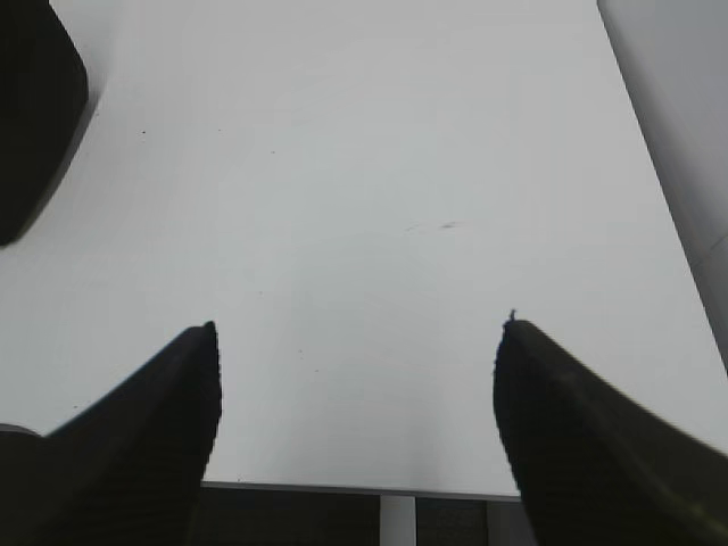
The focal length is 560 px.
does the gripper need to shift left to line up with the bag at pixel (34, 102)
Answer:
yes
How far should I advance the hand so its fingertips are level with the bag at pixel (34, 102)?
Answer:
about 275 mm
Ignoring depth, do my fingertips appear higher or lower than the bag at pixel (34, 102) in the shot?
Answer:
lower
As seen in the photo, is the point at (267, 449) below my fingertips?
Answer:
yes
